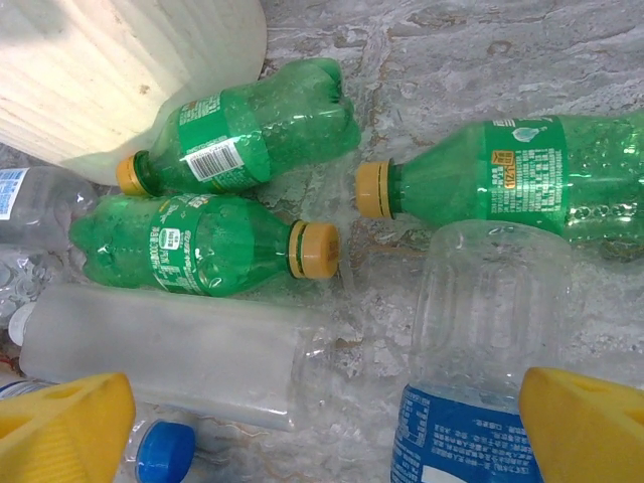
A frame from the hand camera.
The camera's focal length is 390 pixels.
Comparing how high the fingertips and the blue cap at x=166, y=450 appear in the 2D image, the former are higher.
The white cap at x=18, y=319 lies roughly 24.5 centimetres from the fingertips.
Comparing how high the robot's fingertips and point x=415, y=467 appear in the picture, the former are higher.
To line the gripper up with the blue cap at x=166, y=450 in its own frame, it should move 8.3 centimetres to the left and 11.4 centimetres down.
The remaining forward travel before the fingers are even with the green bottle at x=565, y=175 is 8.5 centimetres.
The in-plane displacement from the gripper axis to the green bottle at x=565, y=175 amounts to 9.7 centimetres to the right and 2.9 centimetres up.
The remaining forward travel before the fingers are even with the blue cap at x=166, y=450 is 6.9 centimetres.
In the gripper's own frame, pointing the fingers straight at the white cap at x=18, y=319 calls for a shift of 19.2 centimetres to the left and 7.6 centimetres down.
